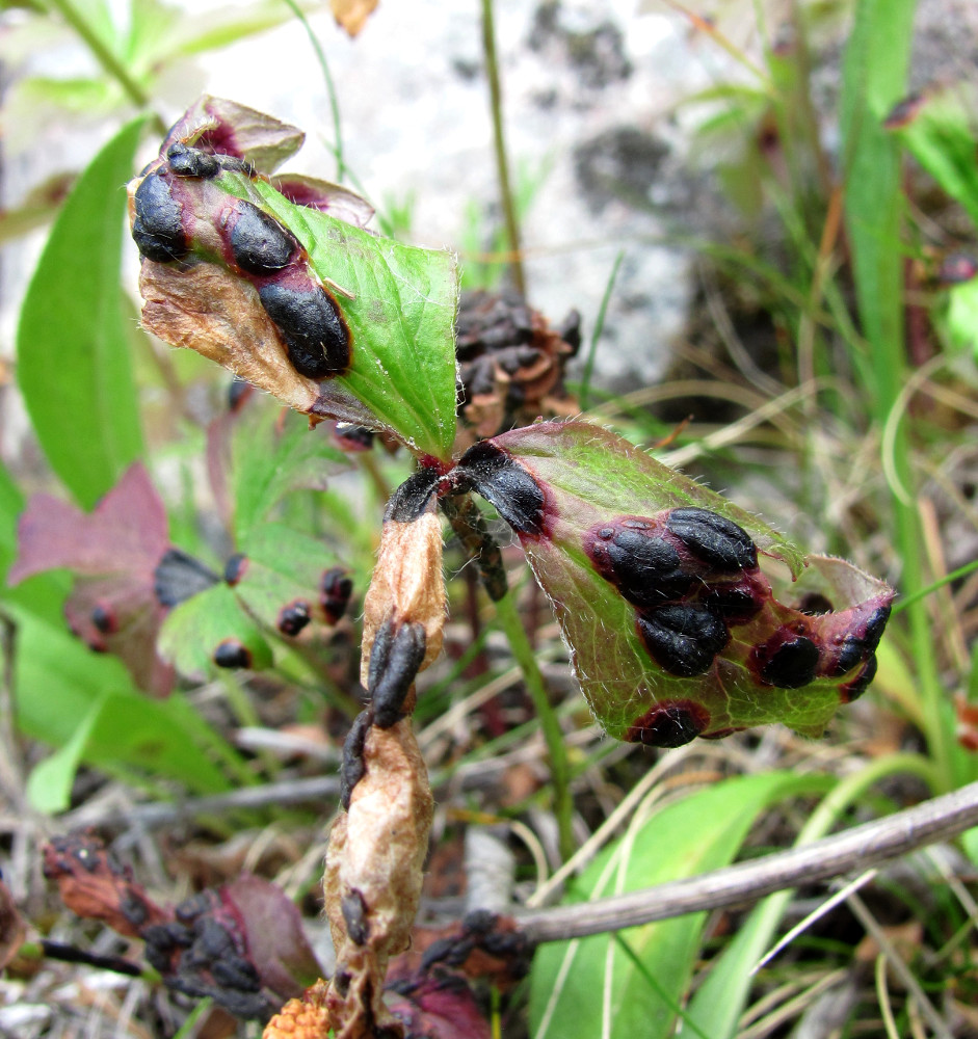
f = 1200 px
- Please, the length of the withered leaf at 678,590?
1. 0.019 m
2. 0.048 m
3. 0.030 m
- 3. 0.030 m
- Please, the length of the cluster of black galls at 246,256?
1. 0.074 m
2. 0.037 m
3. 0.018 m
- 3. 0.018 m
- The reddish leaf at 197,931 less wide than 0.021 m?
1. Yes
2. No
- 1. Yes
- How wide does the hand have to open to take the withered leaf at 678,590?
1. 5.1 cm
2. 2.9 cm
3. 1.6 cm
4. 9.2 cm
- 3. 1.6 cm
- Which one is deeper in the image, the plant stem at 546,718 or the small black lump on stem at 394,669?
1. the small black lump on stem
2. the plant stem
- 2. the plant stem
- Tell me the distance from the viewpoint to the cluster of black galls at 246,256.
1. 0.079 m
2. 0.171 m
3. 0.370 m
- 1. 0.079 m
